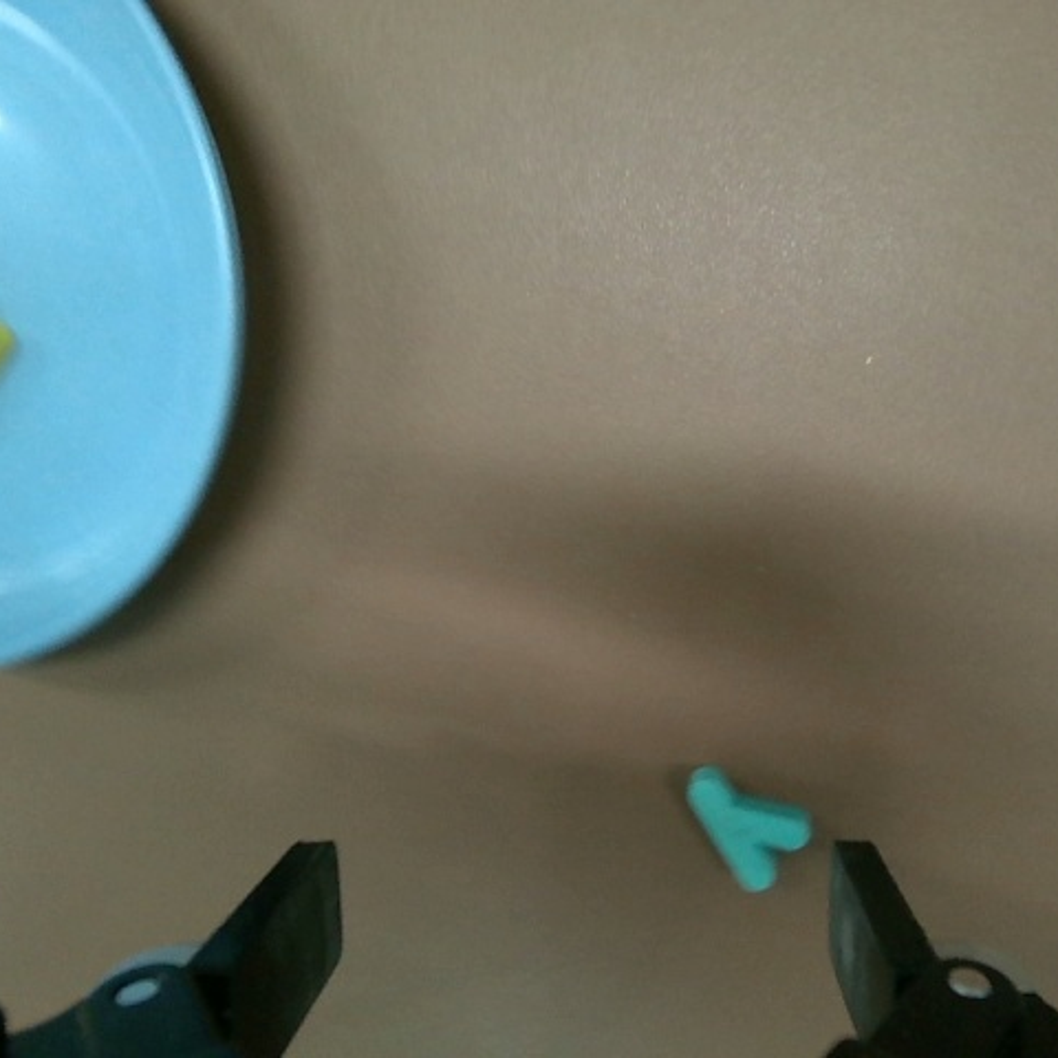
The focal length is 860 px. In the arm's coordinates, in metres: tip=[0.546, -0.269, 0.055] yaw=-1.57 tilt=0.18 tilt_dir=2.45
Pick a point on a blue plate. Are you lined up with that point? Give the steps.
Blue plate: pixel (82, 219)
Where the gripper would land: (627, 721)
Gap right in the picture ≈ -0.130 m
Gap up in the picture ≈ 0.129 m
Picture right, in the arm's axes = (cos(yaw), sin(yaw)) = (cos(-1.57), sin(-1.57)) = (0.001, -1.000)
Picture up, in the arm's axes = (-sin(yaw), cos(yaw)) = (1.000, 0.001)
Move = gap right × picture right + gap up × picture up = -0.130 × (0.001, -1.000) + 0.129 × (1.000, 0.001) = (0.129, 0.130) m
Target = tip + move = (0.546, -0.269) + (0.129, 0.130) = (0.675, -0.139) m
Distance to move = √(0.129² + 0.130²) = 0.183 m
Lined up (within 0.02 m)? 0.183 ≥ 0.02, so no
